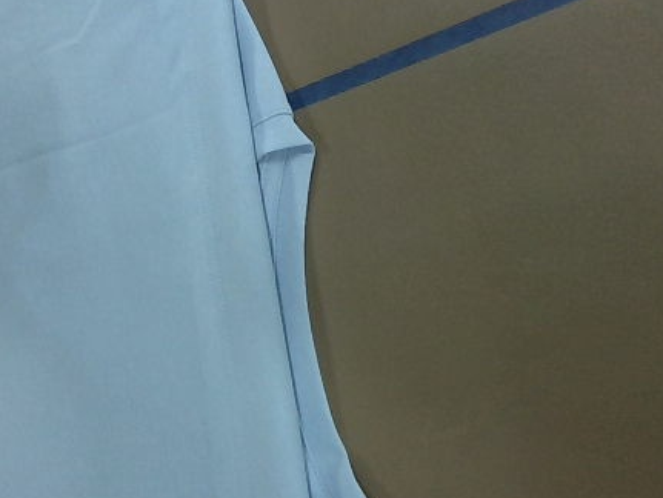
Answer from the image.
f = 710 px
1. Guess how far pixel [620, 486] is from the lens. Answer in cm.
Somewhere near 25.6 cm.
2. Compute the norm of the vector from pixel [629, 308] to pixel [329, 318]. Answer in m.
About 0.122 m, straight-line.
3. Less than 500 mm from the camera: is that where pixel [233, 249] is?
yes
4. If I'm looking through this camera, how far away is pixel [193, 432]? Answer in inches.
About 13.0 in from the camera.
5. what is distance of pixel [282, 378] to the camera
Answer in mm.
It's 313 mm away.
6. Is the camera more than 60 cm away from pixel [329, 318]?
no
